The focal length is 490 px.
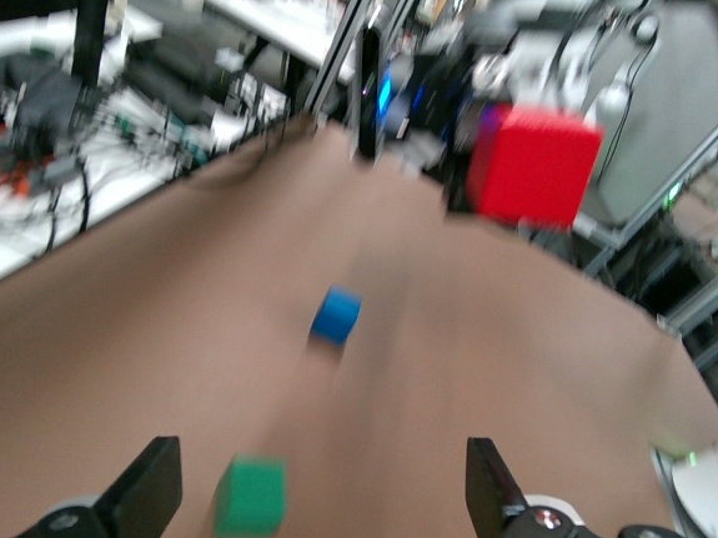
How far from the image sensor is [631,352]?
1.13 m

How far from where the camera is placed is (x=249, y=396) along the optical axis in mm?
546

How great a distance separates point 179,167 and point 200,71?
34.8 centimetres

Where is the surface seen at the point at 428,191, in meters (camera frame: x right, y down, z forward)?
(0.188, -0.208, 1.302)

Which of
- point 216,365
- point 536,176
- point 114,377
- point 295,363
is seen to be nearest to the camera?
point 536,176

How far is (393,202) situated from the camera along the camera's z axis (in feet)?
3.73

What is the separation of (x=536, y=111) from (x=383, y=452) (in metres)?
0.44

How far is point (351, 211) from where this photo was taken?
100.0cm

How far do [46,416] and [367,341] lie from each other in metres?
0.41

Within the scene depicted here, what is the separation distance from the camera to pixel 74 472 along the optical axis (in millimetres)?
405

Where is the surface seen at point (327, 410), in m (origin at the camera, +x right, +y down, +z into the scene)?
(-0.038, 0.170, 0.585)

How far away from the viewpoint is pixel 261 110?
118.2 cm

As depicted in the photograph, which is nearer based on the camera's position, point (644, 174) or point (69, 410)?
point (69, 410)

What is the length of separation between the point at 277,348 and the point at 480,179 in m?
0.40

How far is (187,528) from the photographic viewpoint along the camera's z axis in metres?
0.41

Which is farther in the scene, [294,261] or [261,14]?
[261,14]

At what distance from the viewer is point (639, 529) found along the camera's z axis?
0.10 metres

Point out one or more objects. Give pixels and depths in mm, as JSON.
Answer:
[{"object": "red block", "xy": [533, 164], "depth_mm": 275}, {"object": "blue cube", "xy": [336, 317], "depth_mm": 647}]
